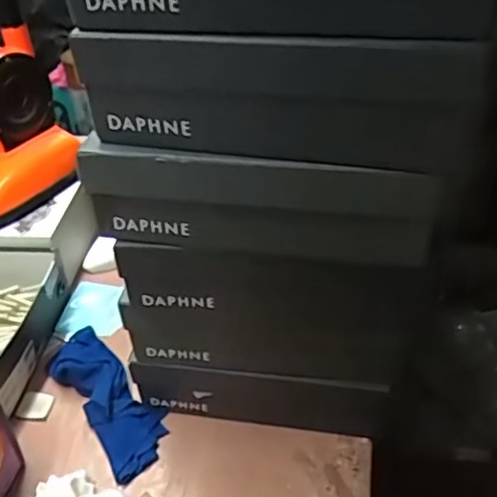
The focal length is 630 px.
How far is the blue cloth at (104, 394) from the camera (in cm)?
81.1
